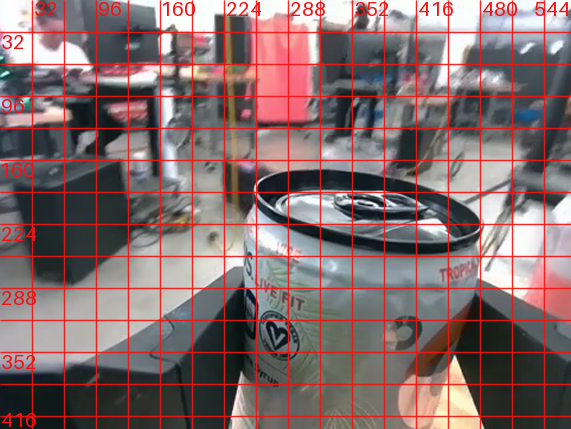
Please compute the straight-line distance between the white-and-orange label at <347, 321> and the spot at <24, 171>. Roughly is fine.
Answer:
2.6 m
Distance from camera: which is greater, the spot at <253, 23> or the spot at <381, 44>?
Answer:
The spot at <253, 23>
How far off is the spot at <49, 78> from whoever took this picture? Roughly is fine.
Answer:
2.6 m
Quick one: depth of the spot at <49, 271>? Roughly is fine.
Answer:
2.2 m
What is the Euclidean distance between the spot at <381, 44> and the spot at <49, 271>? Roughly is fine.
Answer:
3.7 m
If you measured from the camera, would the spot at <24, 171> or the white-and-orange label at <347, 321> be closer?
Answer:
The white-and-orange label at <347, 321>
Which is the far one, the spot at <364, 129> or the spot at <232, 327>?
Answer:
The spot at <364, 129>
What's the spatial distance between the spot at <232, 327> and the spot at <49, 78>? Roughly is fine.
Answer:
3.0 m
